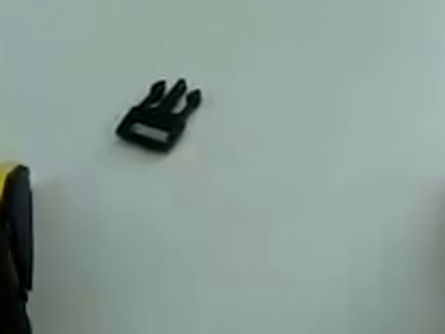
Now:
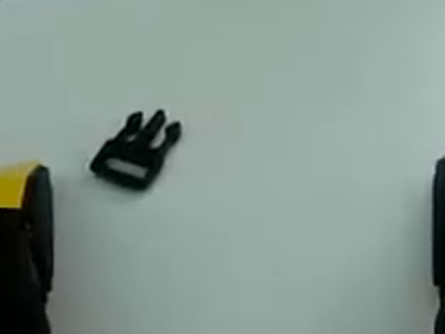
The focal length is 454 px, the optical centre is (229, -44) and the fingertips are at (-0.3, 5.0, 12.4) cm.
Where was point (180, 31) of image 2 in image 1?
[201, 6]
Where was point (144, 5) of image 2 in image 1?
out of view
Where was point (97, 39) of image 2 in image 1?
[121, 14]
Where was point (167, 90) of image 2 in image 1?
[189, 62]
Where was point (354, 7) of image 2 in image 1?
out of view
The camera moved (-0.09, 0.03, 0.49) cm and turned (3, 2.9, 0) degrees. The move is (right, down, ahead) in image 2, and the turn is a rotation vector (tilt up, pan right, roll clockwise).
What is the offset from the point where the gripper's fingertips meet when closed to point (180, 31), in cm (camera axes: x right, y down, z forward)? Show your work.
Same point in image 1: (201, 6)
Lens distortion: small
Without the rotation = (201, 6) rotated by (-3, -2.9, 0) degrees = (178, 31)
Parallax in x = 178 - 180 = -2 px, too small to triangulate
Depth ≈ 19.1 cm
Right of the camera = (x - centre x) * depth / focal length = (180 - 229) * 19.1 / 454 = -2.1 cm
Down from the camera = (y - centre y) * depth / focal length = (31 - (-44)) * 19.1 / 454 = 3.2 cm
From the fingertips = (right, down, depth) - fingertips = (-2.1, 3.2, 19.1) - (-0.3, 5.0, 12.4) = (-1.8, -1.8, 6.7) cm
If I closed now, would that point be between the fingertips? no
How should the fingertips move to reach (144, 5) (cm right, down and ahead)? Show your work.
Same point in image 1: out of view, so can't triangulate
Depth ≈ 21.5 cm
Right of the camera = (x - centre x) * depth / focal length = (144 - 229) * 21.5 / 454 = -4.0 cm
Down from the camera = (y - centre y) * depth / focal length = (5 - (-44)) * 21.5 / 454 = 2.3 cm
From the fingertips = (right, down, depth) - fingertips = (-4.0, 2.3, 21.5) - (-0.3, 5.0, 12.4) = (-3.7, -2.7, 9.1) cm
If I closed now, would that point be between the fingertips? no
